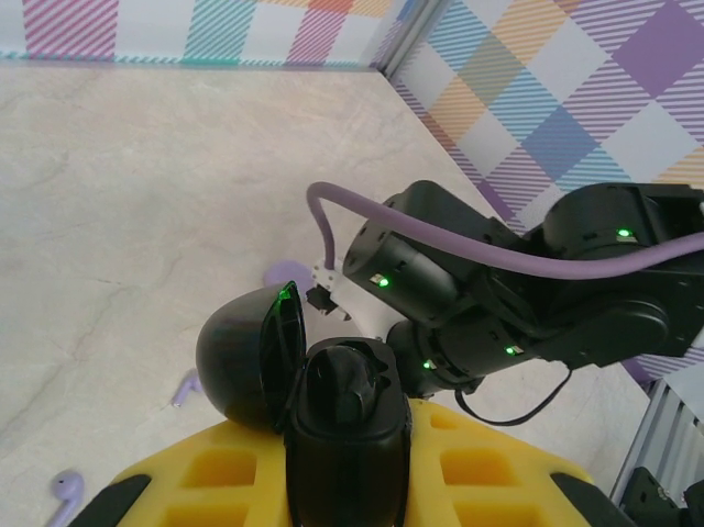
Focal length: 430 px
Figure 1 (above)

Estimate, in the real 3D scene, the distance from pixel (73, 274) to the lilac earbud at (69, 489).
about 6.3 inches
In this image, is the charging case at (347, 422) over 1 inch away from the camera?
yep
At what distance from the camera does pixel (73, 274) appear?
about 13.5 inches
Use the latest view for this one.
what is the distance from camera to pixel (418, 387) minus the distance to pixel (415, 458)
about 9.2 inches
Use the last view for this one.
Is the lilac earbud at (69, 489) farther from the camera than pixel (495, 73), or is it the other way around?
pixel (495, 73)
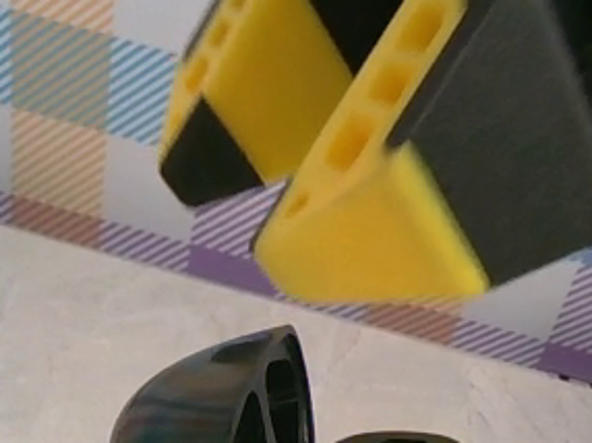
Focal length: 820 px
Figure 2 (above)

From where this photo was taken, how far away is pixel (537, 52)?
about 5.3 inches
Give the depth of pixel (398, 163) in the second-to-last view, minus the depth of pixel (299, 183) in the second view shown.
20.1 inches
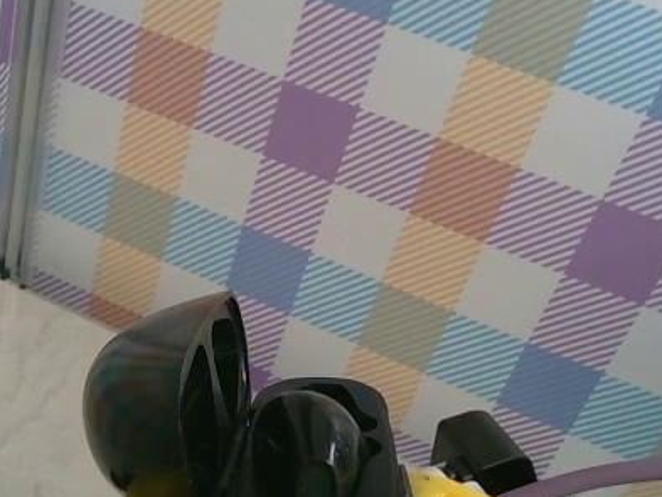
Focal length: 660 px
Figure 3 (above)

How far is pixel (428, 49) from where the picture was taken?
about 26.4 inches
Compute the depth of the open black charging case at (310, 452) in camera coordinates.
about 2.7 inches
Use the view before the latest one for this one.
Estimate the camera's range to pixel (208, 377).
about 3.1 inches
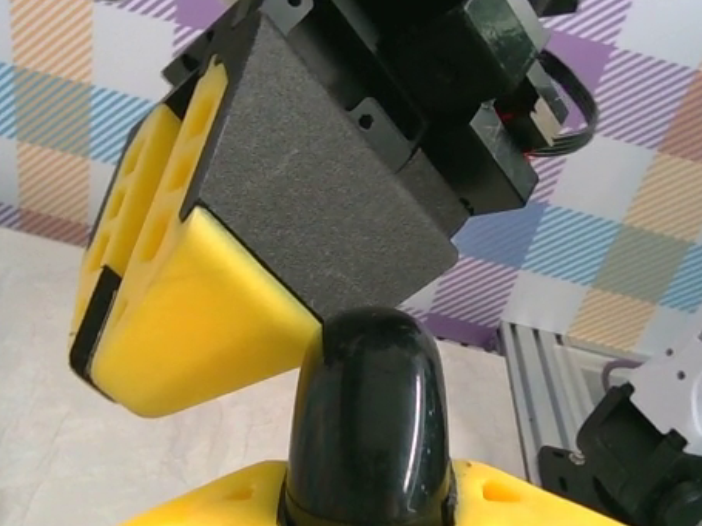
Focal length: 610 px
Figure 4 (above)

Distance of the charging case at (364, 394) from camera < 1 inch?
nope
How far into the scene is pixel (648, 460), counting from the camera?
about 15.3 inches
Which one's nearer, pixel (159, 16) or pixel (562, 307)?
pixel (159, 16)
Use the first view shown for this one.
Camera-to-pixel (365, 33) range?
about 29.6 inches
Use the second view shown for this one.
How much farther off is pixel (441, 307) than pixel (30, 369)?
about 7.0 inches
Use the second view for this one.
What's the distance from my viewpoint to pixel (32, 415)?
about 21.4 inches
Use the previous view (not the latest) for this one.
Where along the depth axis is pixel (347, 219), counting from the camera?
about 29.5 inches
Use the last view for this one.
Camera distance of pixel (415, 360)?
about 2.9 inches
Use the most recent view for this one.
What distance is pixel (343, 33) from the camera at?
about 4.7 inches
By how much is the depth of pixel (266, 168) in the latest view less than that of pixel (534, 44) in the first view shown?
23.0 inches
